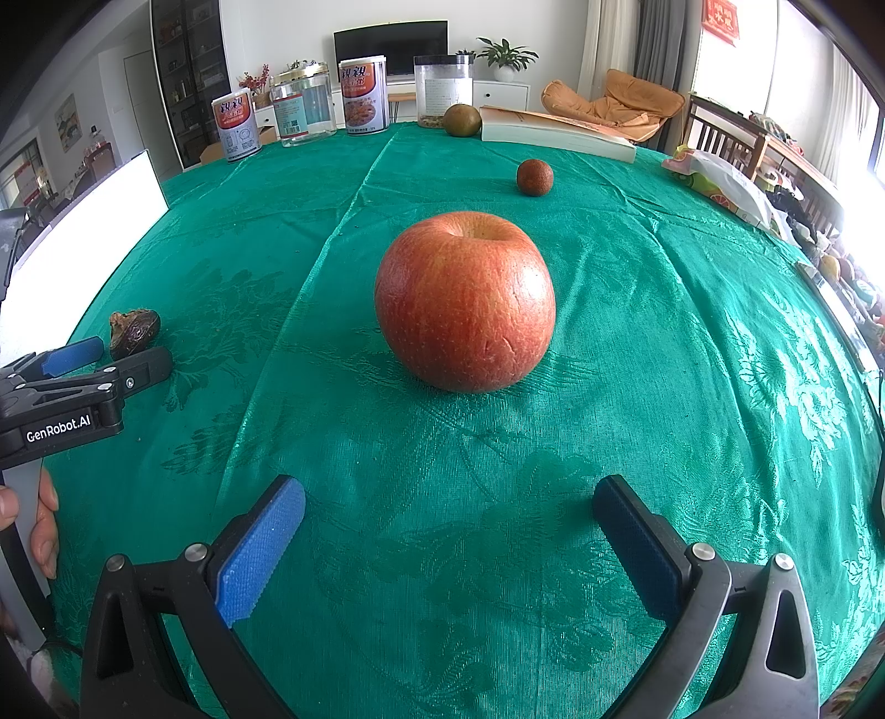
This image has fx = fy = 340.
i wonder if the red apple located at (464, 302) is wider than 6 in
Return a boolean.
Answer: false
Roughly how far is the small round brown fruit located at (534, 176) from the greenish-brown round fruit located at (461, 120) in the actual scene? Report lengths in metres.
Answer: 0.196
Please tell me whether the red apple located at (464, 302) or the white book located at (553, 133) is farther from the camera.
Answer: white book
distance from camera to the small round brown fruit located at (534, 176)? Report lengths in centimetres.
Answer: 22.2
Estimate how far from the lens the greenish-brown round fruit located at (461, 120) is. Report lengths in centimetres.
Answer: 32.6
